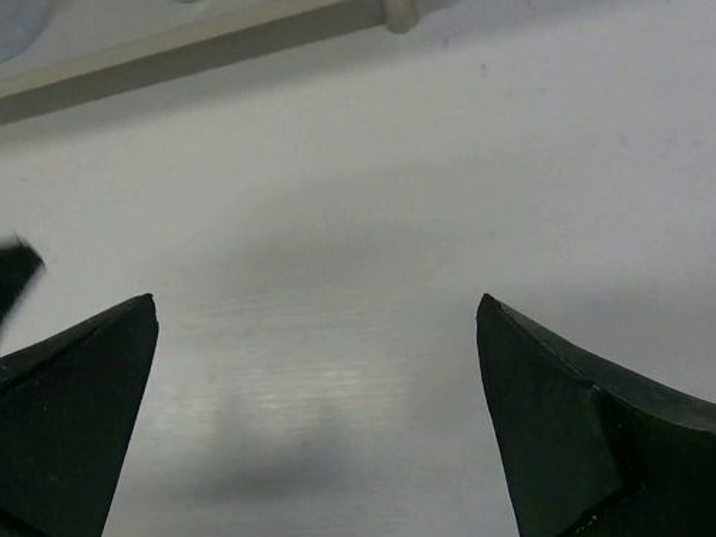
1. Can you tell how far the point at column 350, row 80 is from the camera in m? Reply in plain English.
0.398 m from the camera.
2. Compute the depth of the point at column 561, row 472 in camera coordinates. (in m) Reply in plain English.
About 0.095 m from the camera.
3. Next: the point at column 205, row 467 or the point at column 362, row 97, which is closer to the camera? Reply in plain English.
Should be the point at column 205, row 467.
4. Estimate the camera's range to the point at column 286, row 255. (in m) Reply in plain English.
0.362 m.
5. How far back from the lens is the point at column 0, row 215 in m? Reply in plain English.
Approximately 0.444 m.
